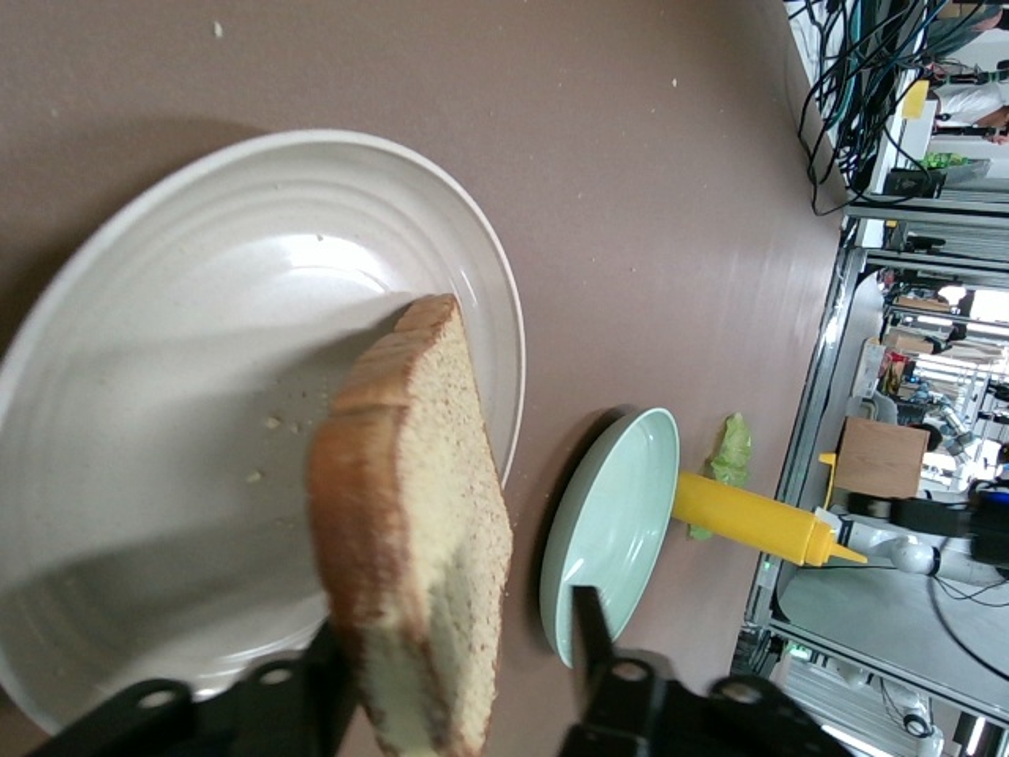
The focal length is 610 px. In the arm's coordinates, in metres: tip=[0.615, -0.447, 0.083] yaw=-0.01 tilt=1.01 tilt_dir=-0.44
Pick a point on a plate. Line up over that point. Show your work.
Plate: at (189, 316)
Going straight down, the gripper lands at: (471, 616)
Offset right in the image ≈ -0.014 m
Offset up in the image ≈ 0.074 m
Image right, in the arm's axes = (cos(yaw), sin(yaw)) = (cos(-0.01), sin(-0.01)) = (1.000, -0.010)
Image up, in the arm's axes = (-sin(yaw), cos(yaw)) = (0.010, 1.000)
Move = offset right × image right + offset up × image up = -0.014 × (1.000, -0.010) + 0.074 × (0.010, 1.000) = (-0.013, 0.074) m
New position = tip + move = (0.615, -0.447) + (-0.013, 0.074) = (0.602, -0.373) m
Distance to move = √((-0.013)² + 0.074²) = 0.075 m
Lined up already (within 0.02 m)? 0.075 ≥ 0.02, so no
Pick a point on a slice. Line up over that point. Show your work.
Slice: at (415, 538)
Going straight down, the gripper lands at: (471, 616)
Offset right in the image ≈ -0.031 m
Offset up in the image ≈ 0.055 m
Image right, in the arm's axes = (cos(yaw), sin(yaw)) = (cos(-0.01), sin(-0.01)) = (1.000, -0.010)
Image up, in the arm's axes = (-sin(yaw), cos(yaw)) = (0.010, 1.000)
Move = offset right × image right + offset up × image up = -0.031 × (1.000, -0.010) + 0.055 × (0.010, 1.000) = (-0.030, 0.055) m
New position = tip + move = (0.615, -0.447) + (-0.030, 0.055) = (0.585, -0.392) m
Distance to move = √((-0.030)² + 0.055²) = 0.063 m
Lined up already (within 0.02 m)? 0.063 ≥ 0.02, so no
